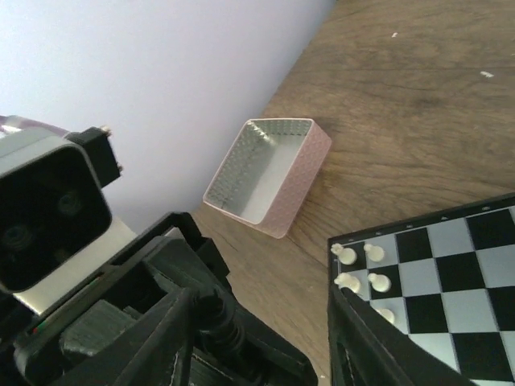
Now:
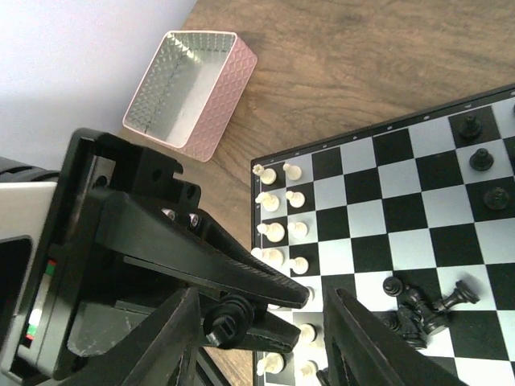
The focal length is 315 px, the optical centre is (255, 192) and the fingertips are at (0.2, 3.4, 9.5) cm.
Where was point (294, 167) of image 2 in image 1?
[376, 248]
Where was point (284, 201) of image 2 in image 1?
[366, 284]
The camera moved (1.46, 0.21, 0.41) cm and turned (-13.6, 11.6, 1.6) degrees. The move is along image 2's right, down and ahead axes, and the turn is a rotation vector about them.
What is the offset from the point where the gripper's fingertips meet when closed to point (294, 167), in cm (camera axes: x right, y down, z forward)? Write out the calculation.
Same point in image 1: (376, 248)
Lens distortion: small, but the shift is too small to rely on once the turn is undone
Depth ~ 33.2 cm
Right of the camera = (x - centre x) * depth / focal length = (294 - 255) * 33.2 / 315 = 4.1 cm
Down from the camera = (y - centre y) * depth / focal length = (167 - 192) * 33.2 / 315 = -2.6 cm
Offset = (right, down, depth) - fingertips = (4.1, -2.6, 33.2) - (0.2, 3.4, 9.5) = (3.9, -6.0, 23.7) cm
Would closing now pinch that exact spot? no
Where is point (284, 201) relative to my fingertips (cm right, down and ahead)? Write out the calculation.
Same point in image 1: (366, 284)
Lens distortion: small, but the shift is too small to rely on once the turn is undone
Depth ~ 33.6 cm
Right of the camera = (x - centre x) * depth / focal length = (284 - 255) * 33.6 / 315 = 3.1 cm
Down from the camera = (y - centre y) * depth / focal length = (201 - 192) * 33.6 / 315 = 1.0 cm
Offset = (right, down, depth) - fingertips = (3.1, 1.0, 33.6) - (0.2, 3.4, 9.5) = (2.9, -2.4, 24.1) cm
Would closing now pinch that exact spot? no
